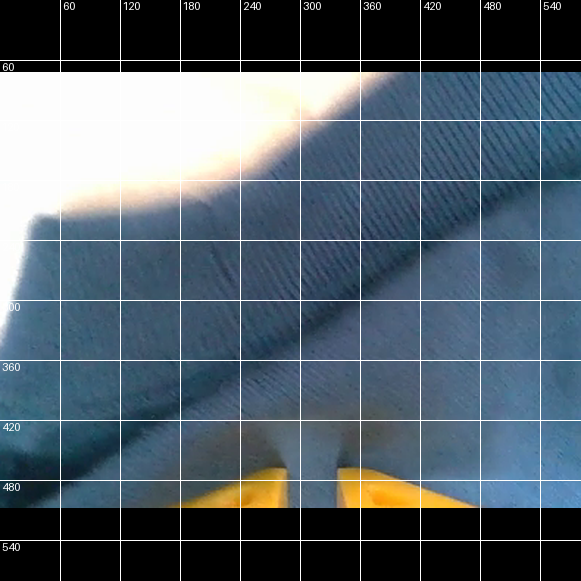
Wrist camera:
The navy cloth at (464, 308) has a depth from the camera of 80 millimeters.
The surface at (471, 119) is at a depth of 75 millimeters.
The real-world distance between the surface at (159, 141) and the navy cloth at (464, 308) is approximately 46 millimeters.
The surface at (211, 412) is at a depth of 80 millimeters.
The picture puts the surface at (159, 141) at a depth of 72 millimeters.
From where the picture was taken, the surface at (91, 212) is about 75 millimeters away.
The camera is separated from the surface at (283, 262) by 77 millimeters.
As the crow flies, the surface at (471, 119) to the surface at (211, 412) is 53 millimeters.
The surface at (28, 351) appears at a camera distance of 77 millimeters.
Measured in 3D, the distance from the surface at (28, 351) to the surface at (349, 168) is 49 millimeters.
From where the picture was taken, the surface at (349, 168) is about 76 millimeters away.
